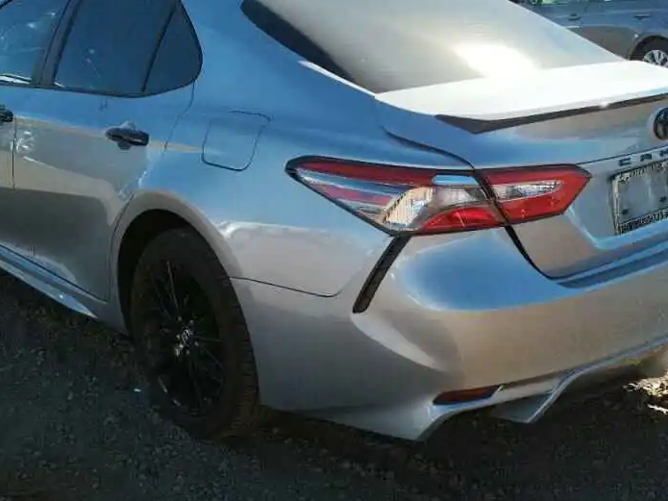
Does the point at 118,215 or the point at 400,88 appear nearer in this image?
the point at 400,88

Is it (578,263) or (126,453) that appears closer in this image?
(578,263)

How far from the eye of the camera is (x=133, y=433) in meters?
3.42

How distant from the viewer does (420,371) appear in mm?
2601

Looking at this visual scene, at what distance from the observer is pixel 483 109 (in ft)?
8.77

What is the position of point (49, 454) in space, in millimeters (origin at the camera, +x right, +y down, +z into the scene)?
(-997, 713, 3280)

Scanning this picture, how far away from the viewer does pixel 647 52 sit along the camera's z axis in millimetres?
10560

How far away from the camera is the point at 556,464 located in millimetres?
3240

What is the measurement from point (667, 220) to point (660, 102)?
374 mm

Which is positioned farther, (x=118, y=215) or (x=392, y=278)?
(x=118, y=215)

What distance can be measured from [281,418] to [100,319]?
0.93 metres

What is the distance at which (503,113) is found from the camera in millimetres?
2626

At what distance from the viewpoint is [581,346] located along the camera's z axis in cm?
269

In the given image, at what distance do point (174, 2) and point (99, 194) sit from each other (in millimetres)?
769

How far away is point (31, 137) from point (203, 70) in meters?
1.09

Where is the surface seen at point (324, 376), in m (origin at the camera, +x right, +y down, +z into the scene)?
(-0.03, 0.37, 2.79)

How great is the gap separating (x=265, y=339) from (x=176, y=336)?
545 millimetres

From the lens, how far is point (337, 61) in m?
2.96

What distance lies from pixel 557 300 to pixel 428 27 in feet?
4.10

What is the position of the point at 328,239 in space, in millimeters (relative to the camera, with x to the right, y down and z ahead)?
(-17, -30, 2645)

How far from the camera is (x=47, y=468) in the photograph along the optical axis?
319cm
